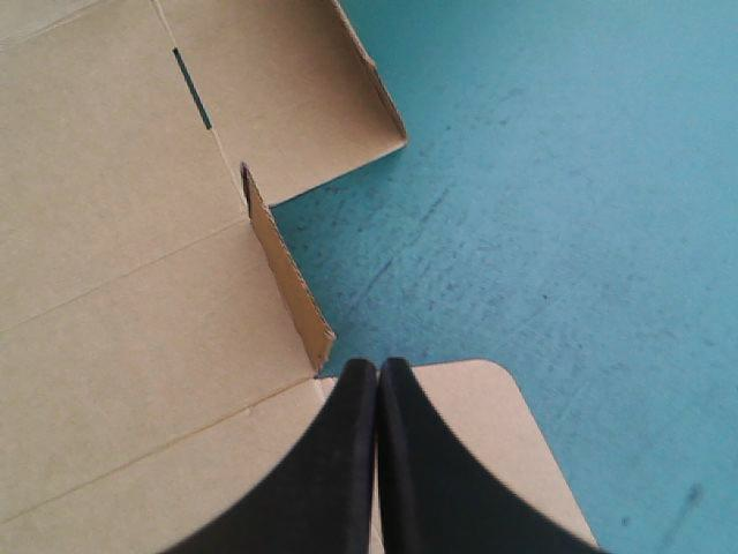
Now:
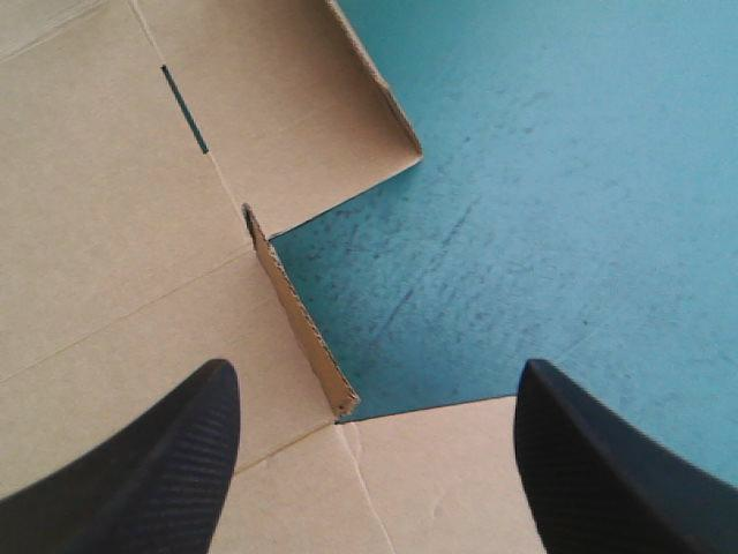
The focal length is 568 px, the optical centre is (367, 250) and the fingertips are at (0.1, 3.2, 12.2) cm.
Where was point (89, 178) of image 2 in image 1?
[100, 147]
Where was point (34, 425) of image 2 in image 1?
[35, 370]
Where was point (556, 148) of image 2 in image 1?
[527, 139]
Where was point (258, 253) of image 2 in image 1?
[253, 217]
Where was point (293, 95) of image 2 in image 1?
[292, 80]
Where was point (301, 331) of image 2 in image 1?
[288, 290]
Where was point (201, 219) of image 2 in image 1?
[201, 189]
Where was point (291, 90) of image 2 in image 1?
[290, 76]
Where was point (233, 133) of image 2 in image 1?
[235, 112]
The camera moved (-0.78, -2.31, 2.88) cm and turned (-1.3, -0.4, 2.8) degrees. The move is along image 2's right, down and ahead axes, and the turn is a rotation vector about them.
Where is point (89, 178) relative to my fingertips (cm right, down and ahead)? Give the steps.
In image 1: (100, 147)
Lens distortion: small
With the camera's turn undone = (100, 147) rotated by (1.3, 0.4, -2.8) degrees = (99, 147)
Shift in y = 147 - 178 = -31 px
Pixels from centre = 147 - 250 = -103 px
Depth = (focal length · move down - pixels from centre · move ahead) / shift = (568 · (-2.31) - (-103) · 2.88) / (-31) = (-1312.08 - (-296.64)) / (-31) = -1015.44 / (-31) = 32.8 cm
Right of the camera ≈ -15.9 cm
Down from the camera ≈ -4.1 cm
From the fingertips = (right, down, depth) - fingertips = (-15.9, -4.1, 32.8) - (0.1, 3.2, 12.2) = (-16.0, -7.3, 20.6) cm
Would closing now pinch that exact spot? no
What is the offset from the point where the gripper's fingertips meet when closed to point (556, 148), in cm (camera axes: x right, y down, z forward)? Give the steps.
In image 1: (527, 139)
Lens distortion: small
With the camera's turn undone = (527, 139) rotated by (1.3, 0.4, -2.8) degrees = (526, 117)
Shift in y = 117 - 148 = -31 px
Pixels from centre = 117 - 250 = -133 px
Depth = (focal length · move down - pixels from centre · move ahead) / shift = (568 · (-2.31) - (-133) · 2.88) / (-31) = (-1312.08 - (-383.04)) / (-31) = -929.04 / (-31) = 30.0 cm
Right of the camera ≈ 9.8 cm
Down from the camera ≈ -5.3 cm
From the fingertips = (right, down, depth) - fingertips = (9.8, -5.3, 30.0) - (0.1, 3.2, 12.2) = (9.7, -8.5, 17.8) cm
Would closing now pinch that exact spot? no
